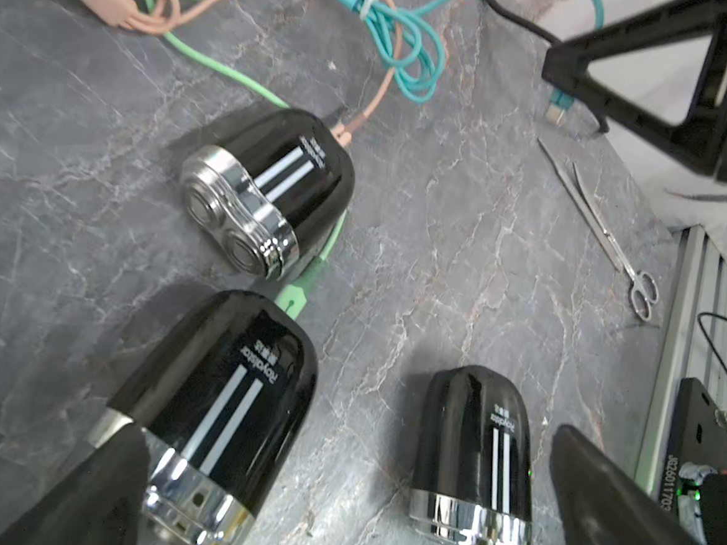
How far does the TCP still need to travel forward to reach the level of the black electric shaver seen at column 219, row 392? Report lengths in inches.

roughly 1.1 inches

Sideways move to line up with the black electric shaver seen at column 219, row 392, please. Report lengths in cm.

left by 4.1 centimeters

